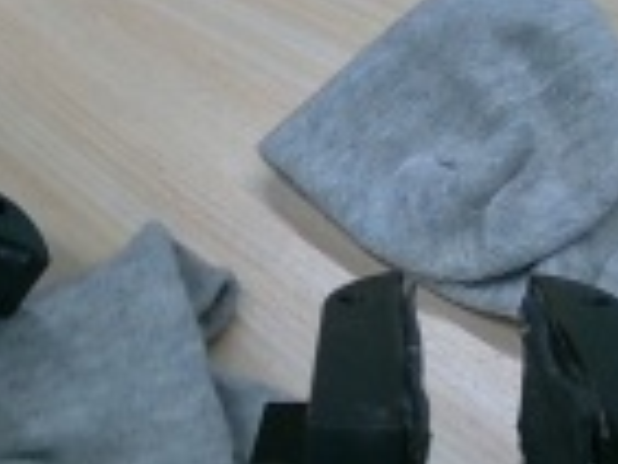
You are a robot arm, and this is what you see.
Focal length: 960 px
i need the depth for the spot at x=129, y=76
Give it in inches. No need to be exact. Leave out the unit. 10
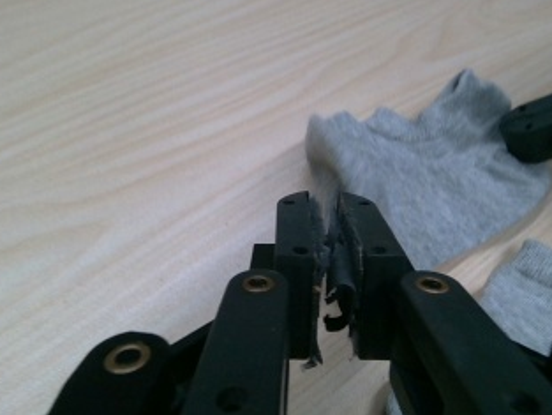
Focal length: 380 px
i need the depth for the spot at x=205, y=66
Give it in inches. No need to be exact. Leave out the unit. 8
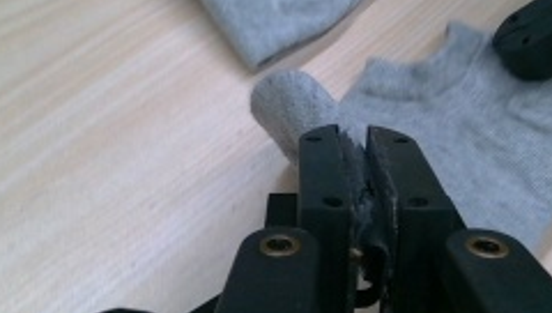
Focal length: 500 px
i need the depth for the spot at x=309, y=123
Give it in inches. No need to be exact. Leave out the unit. 4
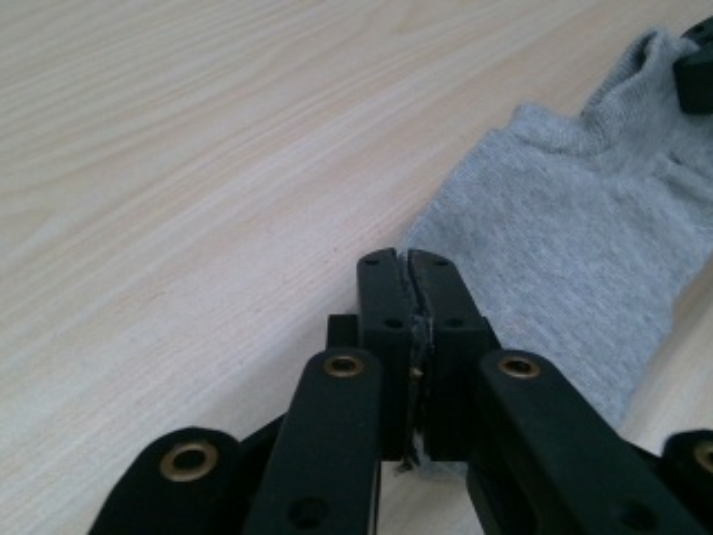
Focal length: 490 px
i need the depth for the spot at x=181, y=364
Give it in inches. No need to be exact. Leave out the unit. 6
